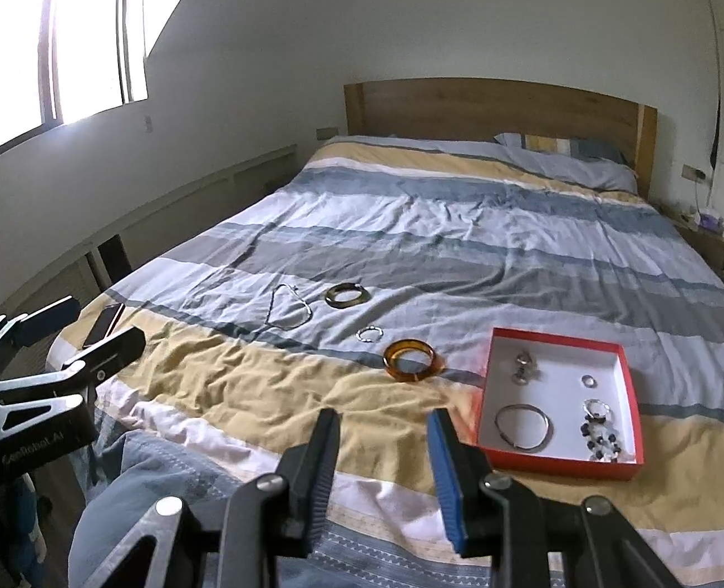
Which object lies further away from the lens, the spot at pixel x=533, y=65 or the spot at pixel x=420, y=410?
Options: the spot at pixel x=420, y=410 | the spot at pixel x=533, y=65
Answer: the spot at pixel x=533, y=65
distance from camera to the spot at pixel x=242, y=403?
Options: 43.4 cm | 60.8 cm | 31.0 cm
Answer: 43.4 cm
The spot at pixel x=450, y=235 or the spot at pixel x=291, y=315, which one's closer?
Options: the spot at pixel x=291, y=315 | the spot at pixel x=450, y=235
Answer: the spot at pixel x=291, y=315
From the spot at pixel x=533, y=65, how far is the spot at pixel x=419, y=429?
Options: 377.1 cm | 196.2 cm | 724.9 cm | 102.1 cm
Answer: 196.2 cm
